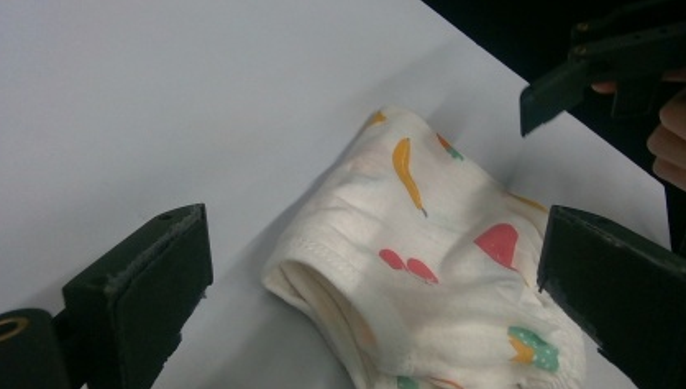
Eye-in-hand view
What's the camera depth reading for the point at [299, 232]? The point at [299, 232] sits about 4.8 inches away.
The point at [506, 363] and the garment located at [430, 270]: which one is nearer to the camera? the point at [506, 363]
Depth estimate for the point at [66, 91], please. The point at [66, 91] sits about 5.8 inches away.
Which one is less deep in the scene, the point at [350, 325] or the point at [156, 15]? The point at [350, 325] is closest.
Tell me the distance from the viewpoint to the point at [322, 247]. Close to 4.6 inches.
